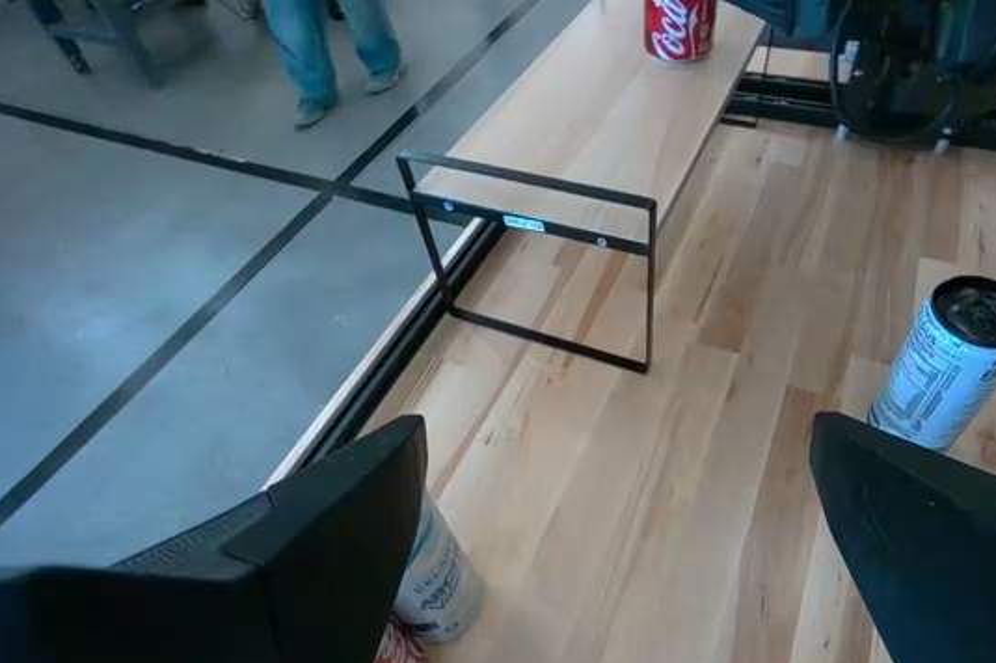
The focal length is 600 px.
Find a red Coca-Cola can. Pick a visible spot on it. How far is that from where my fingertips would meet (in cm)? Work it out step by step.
Where the fingertips would meet: at (622, 446), depth: about 11.0 cm
Red Coca-Cola can: at (684, 38), depth: about 54.7 cm
Forward = object depth - fingertip depth = 54.7 - 11.0 = 43.7 cm
Right of the fingertips: about 9.7 cm
Down from the fingertips: about -29.5 cm
Total distance = sqrt(forward^2 + right^2 + down^2) = sqrt(43.7^2 + 9.7^2 + (-29.5)^2) = 53.6 cm
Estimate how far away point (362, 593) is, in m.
0.08
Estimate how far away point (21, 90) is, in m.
2.88
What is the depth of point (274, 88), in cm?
270.2
